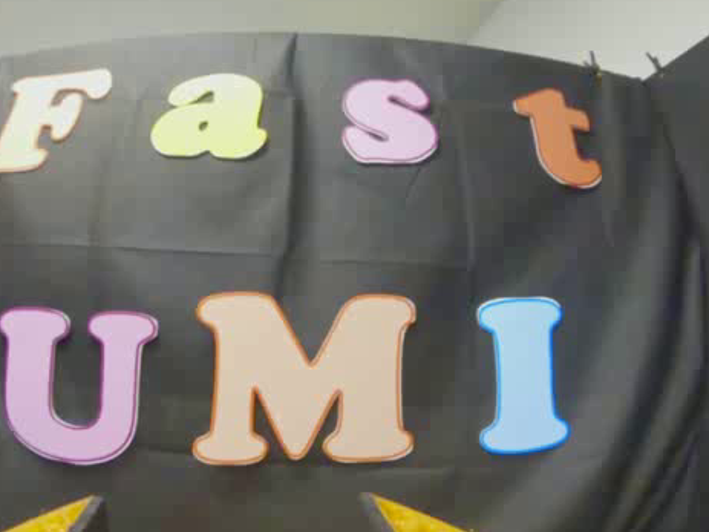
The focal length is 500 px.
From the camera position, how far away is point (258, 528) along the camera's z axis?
678mm

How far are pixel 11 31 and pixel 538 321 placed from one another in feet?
8.667

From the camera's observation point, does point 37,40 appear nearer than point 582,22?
No

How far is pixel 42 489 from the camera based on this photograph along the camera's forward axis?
0.642 metres

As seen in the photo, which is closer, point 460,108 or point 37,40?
point 460,108

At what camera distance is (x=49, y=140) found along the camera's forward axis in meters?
0.924

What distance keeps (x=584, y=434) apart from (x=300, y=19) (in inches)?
90.04

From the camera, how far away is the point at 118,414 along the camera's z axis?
0.713 metres

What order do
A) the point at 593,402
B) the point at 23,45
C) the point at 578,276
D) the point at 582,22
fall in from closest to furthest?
the point at 593,402 → the point at 578,276 → the point at 582,22 → the point at 23,45

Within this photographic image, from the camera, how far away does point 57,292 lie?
78.7 cm

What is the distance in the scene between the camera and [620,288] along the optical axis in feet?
2.804

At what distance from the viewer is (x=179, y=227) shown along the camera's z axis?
33.95 inches

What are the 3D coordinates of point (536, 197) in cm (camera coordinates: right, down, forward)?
(36.1, -15.6, 93.4)

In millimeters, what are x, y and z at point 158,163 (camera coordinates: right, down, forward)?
(-374, -238, 913)

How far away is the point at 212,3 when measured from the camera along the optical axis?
1985 mm

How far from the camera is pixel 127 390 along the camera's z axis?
73.2 cm

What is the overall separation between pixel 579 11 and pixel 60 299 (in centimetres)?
191.7

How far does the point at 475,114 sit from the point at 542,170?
0.198 m

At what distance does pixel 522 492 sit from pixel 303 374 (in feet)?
1.424

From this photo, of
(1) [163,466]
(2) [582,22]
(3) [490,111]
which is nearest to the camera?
(1) [163,466]

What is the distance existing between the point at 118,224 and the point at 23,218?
0.706 ft

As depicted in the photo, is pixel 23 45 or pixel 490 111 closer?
pixel 490 111

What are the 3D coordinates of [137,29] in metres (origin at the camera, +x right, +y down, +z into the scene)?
(-0.979, -1.362, 2.044)
